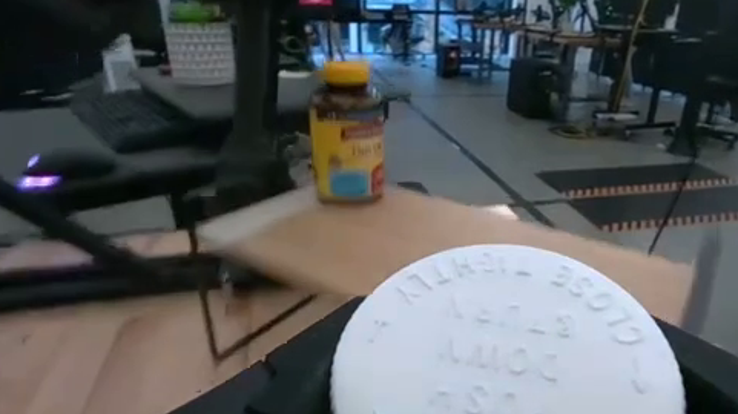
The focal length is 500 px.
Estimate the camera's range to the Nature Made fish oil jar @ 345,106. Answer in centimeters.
46.2 cm

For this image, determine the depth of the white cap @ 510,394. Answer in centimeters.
6.7 cm

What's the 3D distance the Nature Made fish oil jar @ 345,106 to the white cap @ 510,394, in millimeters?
429 mm

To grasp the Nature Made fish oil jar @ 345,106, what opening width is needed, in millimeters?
68 mm

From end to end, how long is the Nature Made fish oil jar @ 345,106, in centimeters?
13.2 cm

